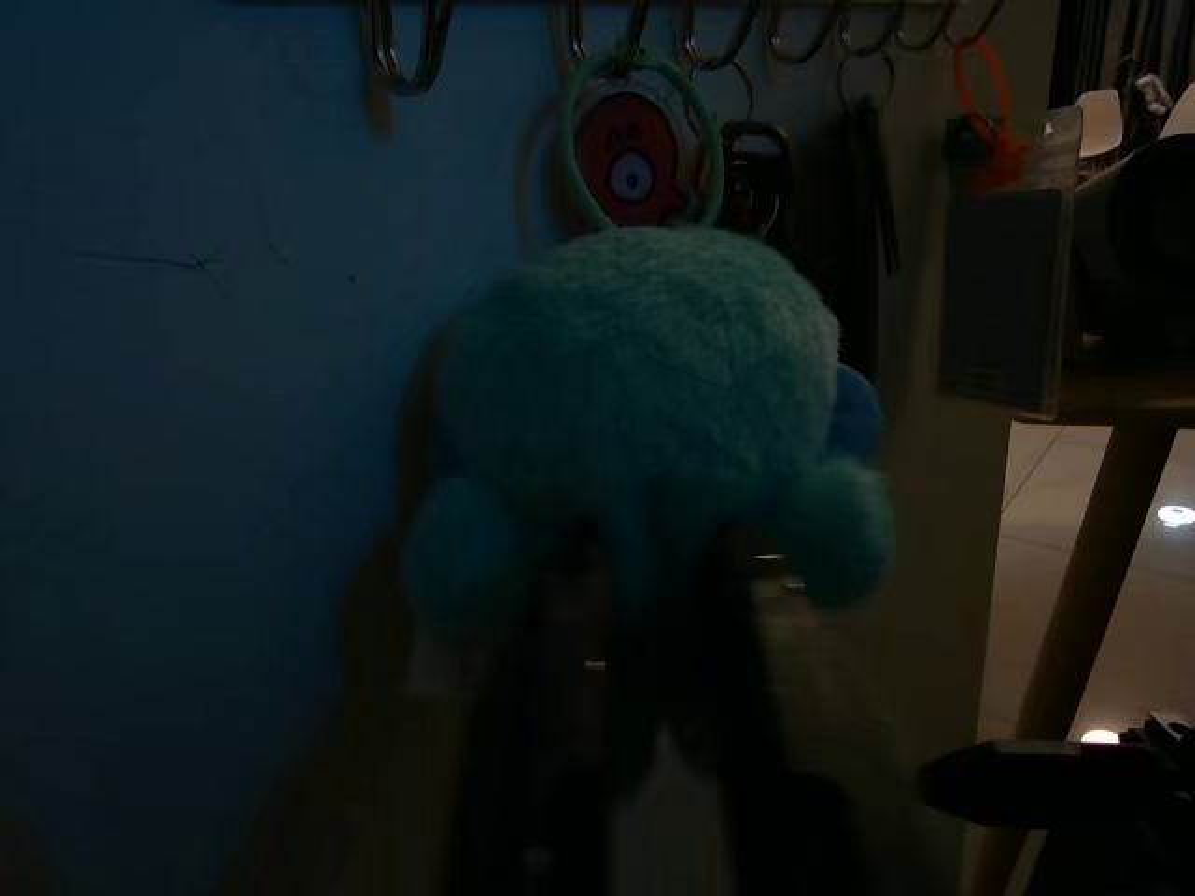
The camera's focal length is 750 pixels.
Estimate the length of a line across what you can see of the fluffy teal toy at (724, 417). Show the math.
Actual size ≈ 7.0 cm
Edge pixels: (449, 448), (873, 401)
Size in the image = √((873 − 449)² + (448 − 401)²) = 427 px
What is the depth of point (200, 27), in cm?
11.0
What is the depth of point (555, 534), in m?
0.11
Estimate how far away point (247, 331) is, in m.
0.13
